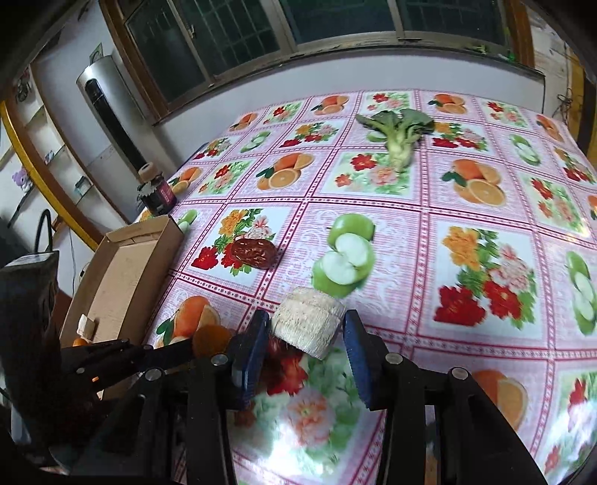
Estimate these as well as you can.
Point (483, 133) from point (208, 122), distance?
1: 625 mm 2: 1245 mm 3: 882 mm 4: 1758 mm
4: 1758 mm

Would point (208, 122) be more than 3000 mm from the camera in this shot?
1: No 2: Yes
1: No

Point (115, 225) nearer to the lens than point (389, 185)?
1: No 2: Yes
1: No

